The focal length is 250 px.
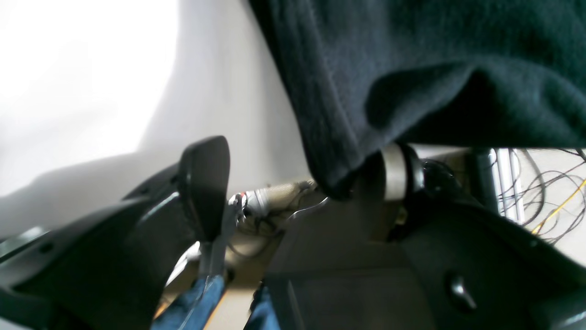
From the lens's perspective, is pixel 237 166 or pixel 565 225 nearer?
pixel 237 166

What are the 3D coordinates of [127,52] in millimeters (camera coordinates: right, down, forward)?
(-90, -60, 130)

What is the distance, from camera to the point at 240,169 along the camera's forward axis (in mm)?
131

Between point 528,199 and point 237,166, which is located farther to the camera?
point 528,199

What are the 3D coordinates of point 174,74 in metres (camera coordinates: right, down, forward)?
(-0.062, -0.047, 0.126)

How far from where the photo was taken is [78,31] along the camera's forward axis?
134mm

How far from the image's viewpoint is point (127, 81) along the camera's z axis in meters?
0.14

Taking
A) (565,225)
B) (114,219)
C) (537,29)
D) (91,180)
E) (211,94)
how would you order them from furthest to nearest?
1. (565,225)
2. (91,180)
3. (211,94)
4. (537,29)
5. (114,219)

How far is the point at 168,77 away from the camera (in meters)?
0.13

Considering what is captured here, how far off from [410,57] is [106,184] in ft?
0.63

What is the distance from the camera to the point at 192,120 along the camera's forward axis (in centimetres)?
13.1

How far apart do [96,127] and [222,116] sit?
91mm

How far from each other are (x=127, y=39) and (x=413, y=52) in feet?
0.45

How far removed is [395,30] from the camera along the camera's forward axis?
9.4 centimetres

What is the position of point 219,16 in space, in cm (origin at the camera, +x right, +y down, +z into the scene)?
(-3.5, -6.7, 11.0)

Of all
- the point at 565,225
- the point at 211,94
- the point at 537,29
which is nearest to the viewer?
the point at 537,29

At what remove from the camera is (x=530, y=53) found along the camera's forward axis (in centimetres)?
8.5

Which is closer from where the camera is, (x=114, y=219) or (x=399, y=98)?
(x=114, y=219)

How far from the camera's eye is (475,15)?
85 mm

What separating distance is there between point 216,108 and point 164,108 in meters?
0.03

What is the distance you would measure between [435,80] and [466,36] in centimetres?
1.8

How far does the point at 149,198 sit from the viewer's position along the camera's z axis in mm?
71

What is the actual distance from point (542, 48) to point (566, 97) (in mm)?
19
